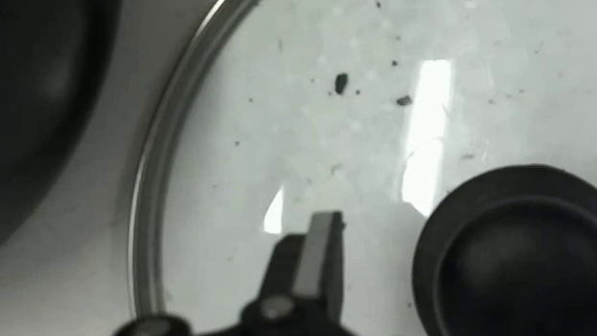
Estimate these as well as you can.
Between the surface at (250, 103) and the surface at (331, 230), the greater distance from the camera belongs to the surface at (250, 103).
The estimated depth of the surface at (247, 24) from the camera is 236 millimeters.
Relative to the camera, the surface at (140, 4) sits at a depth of 251 millimeters.
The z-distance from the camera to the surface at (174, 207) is 246 millimeters.
